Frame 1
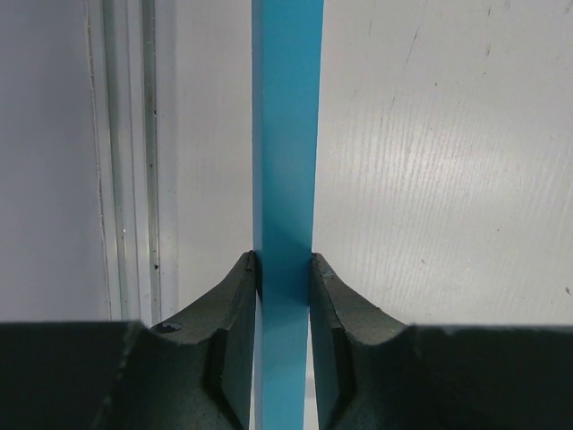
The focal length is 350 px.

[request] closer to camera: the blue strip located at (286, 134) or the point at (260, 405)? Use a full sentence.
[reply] Measured from the camera, the closer of the blue strip located at (286, 134) and the point at (260, 405) is the blue strip located at (286, 134).
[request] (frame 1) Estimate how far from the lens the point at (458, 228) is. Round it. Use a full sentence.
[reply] The distance between the lens and the point at (458, 228) is 24 centimetres.
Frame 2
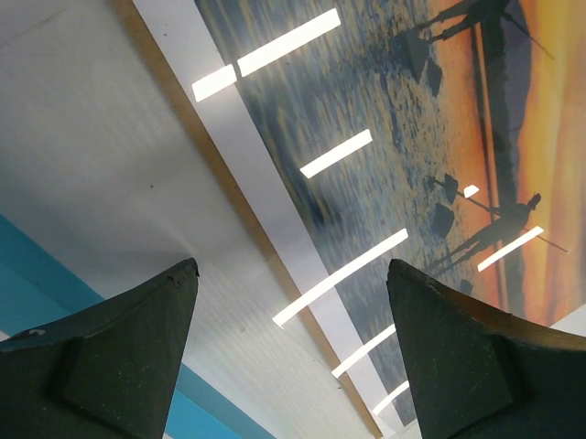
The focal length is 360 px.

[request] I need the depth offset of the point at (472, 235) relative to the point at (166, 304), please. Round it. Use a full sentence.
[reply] The range offset of the point at (472, 235) beyond the point at (166, 304) is 8 centimetres.
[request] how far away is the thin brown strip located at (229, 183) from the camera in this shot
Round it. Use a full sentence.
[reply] The camera is separated from the thin brown strip located at (229, 183) by 14 centimetres.
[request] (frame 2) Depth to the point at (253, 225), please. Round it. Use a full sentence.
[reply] In camera coordinates, the point at (253, 225) has a depth of 15 centimetres.
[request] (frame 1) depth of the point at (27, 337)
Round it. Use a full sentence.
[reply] The image puts the point at (27, 337) at a depth of 3 centimetres.
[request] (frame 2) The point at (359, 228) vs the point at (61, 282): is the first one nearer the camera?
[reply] no
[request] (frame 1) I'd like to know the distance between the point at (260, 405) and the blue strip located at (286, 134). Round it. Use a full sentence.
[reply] The segment joining the point at (260, 405) and the blue strip located at (286, 134) has a length of 11 centimetres.
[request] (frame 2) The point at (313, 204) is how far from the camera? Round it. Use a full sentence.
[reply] From where the picture was taken, the point at (313, 204) is about 15 centimetres away.
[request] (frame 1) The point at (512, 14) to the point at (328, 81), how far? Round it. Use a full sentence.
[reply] The real-world distance between the point at (512, 14) and the point at (328, 81) is approximately 11 centimetres.
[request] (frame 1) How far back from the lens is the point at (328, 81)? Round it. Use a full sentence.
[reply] The point at (328, 81) lies at roughly 22 centimetres from the camera.
